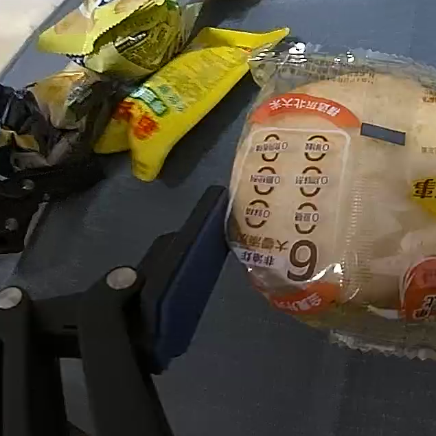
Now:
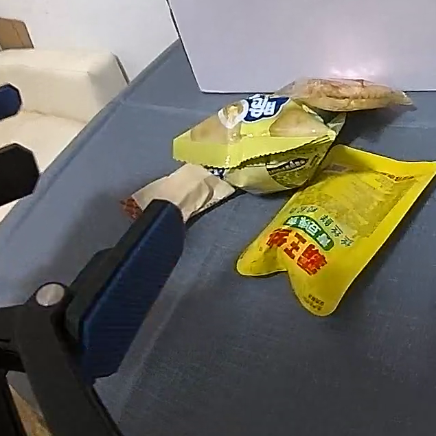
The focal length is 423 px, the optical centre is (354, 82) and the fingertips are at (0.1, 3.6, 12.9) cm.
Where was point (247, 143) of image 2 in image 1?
[99, 26]
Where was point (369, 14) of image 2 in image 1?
out of view
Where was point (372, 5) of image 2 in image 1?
out of view
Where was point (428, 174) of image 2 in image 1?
[275, 39]
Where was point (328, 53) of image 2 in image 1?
out of view
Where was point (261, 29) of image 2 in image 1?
out of view
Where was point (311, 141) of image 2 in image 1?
[139, 7]
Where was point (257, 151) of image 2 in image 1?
[102, 29]
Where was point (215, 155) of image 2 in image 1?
[75, 43]
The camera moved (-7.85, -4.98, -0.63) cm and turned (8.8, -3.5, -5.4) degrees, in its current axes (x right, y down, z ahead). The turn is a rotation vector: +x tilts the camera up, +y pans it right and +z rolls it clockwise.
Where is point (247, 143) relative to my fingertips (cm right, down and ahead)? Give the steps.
Same point in image 1: (99, 26)
Lens distortion: too large to triangulate
Depth by eye ≈ 24.3 cm
Right of the camera ≈ -6.3 cm
Down from the camera ≈ 3.6 cm
Offset = (right, down, depth) − fingertips = (-6.3, 3.6, 24.3) − (0.1, 3.6, 12.9) = (-6.4, 0.0, 11.4) cm
Between the fingers? no
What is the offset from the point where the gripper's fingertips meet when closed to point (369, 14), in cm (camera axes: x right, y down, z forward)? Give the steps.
Same point in image 1: out of view, so can't triangulate
Depth by eye ≈ 32.9 cm
Right of the camera = (x − centre x) × depth ÷ focal length = (369 − 354) × 32.9 ÷ 423 = 1.2 cm
Down from the camera = (y − centre y) × depth ÷ focal length = (14 − 82) × 32.9 ÷ 423 = -5.3 cm
Offset = (right, down, depth) − fingertips = (1.2, -5.3, 32.9) − (0.1, 3.6, 12.9) = (1.1, -8.9, 20.0) cm
Between the fingers? no
